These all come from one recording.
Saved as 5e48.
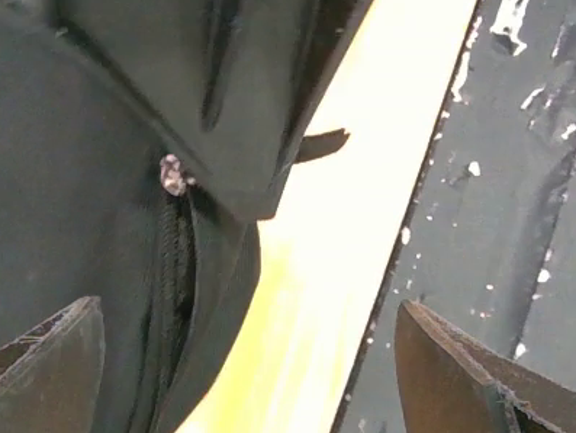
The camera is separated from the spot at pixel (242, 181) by 15.9 centimeters.
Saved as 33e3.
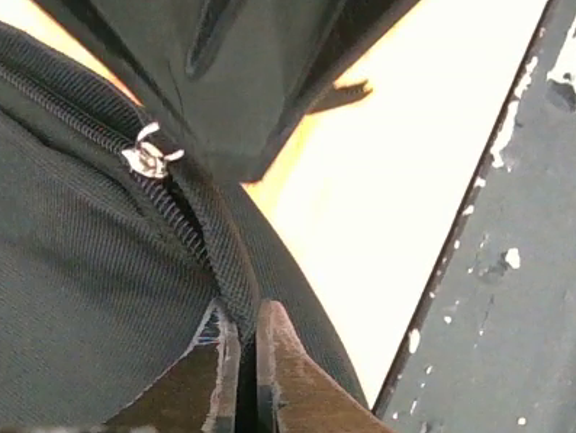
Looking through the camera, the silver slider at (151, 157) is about 16.9 centimeters away.
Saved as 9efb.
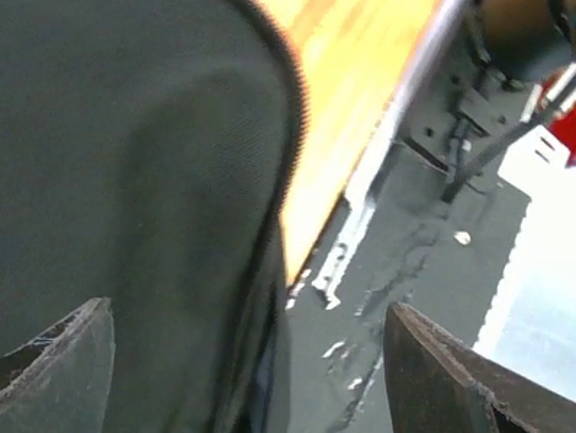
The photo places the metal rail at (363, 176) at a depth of 36.1 centimeters.
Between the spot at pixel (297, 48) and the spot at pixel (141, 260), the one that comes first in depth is the spot at pixel (141, 260).
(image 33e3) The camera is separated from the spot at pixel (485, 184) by 21.9 centimeters.
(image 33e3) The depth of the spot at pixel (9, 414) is 18.1 centimeters.
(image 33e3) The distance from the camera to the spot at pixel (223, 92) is 11.1 centimeters.
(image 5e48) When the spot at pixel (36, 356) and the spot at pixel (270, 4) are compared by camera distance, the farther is the spot at pixel (270, 4).
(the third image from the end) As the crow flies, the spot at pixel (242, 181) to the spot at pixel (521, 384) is 8.5 centimeters.
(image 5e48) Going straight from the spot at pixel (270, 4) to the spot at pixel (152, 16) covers 2.3 centimeters.
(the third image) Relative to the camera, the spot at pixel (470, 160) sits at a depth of 38.4 centimeters.
